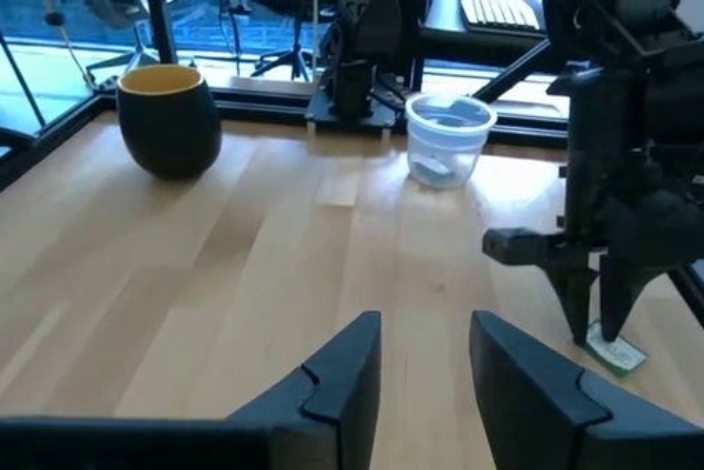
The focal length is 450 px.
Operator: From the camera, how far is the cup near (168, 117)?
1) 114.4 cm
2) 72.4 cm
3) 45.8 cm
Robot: 3) 45.8 cm
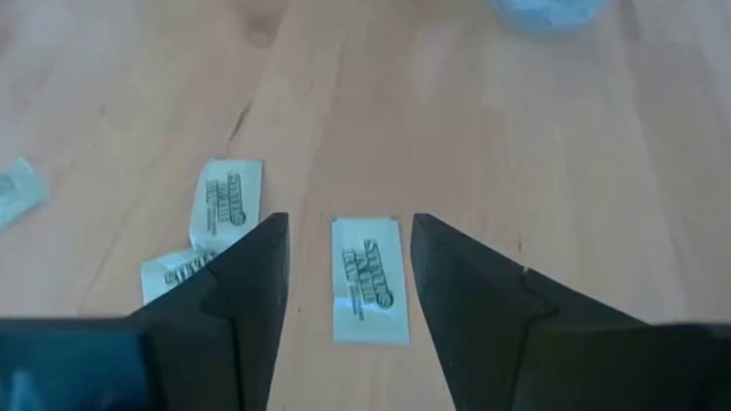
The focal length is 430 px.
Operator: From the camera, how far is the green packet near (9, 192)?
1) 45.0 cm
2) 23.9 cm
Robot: 2) 23.9 cm
